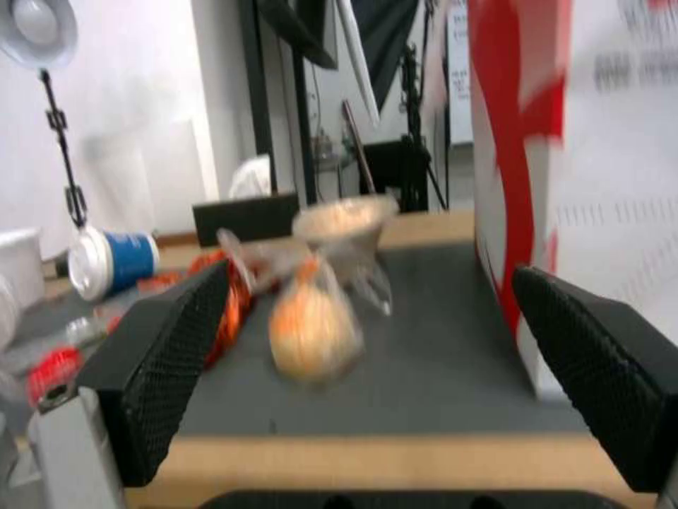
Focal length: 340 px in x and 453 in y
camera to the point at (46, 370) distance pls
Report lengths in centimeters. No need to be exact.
It's 32 cm away.

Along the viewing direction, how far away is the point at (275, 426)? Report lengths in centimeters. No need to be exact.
It's 26 cm away.

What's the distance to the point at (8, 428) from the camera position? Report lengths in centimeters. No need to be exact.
30 cm, roughly.

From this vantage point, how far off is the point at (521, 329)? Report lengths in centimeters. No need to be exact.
I'd say 27 cm.

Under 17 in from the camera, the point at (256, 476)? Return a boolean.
true

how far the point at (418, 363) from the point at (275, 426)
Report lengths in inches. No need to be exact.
Just about 5 in.

